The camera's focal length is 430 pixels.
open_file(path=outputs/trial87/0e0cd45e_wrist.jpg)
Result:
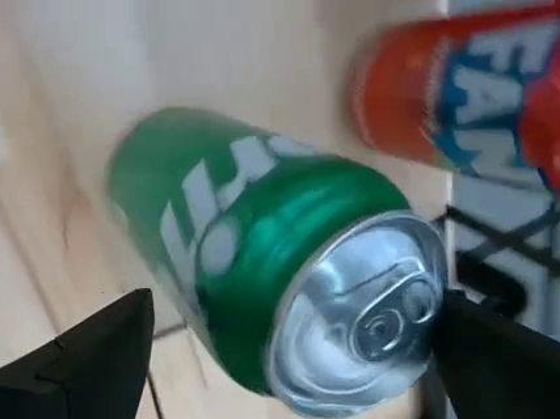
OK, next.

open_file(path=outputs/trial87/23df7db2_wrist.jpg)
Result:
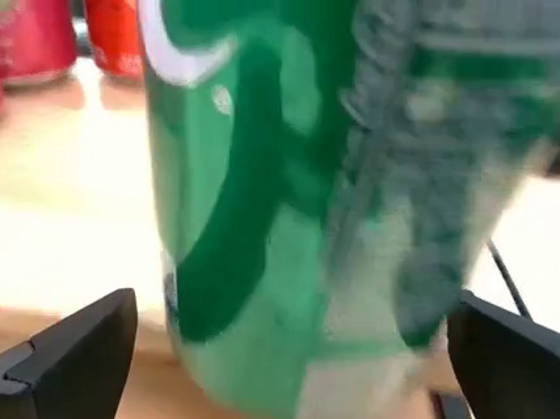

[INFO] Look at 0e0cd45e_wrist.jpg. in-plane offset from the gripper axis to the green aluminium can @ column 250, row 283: 0.011 m left, 0.017 m up
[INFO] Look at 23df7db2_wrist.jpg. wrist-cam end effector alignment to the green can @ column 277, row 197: 0.007 m left, 0.039 m up
